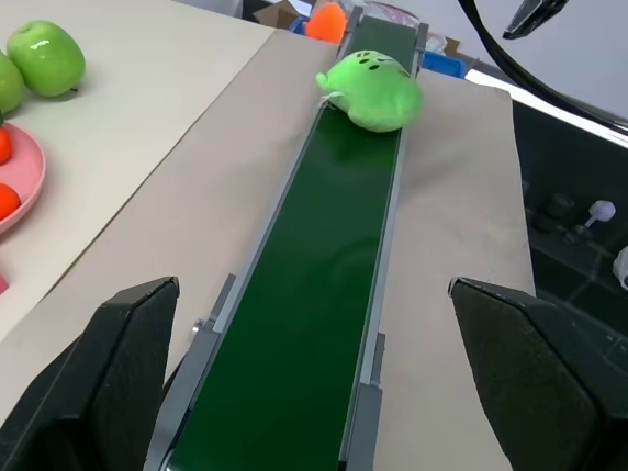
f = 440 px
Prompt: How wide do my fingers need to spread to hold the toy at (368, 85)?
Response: 0.084 metres

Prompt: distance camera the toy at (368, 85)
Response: 0.382 metres

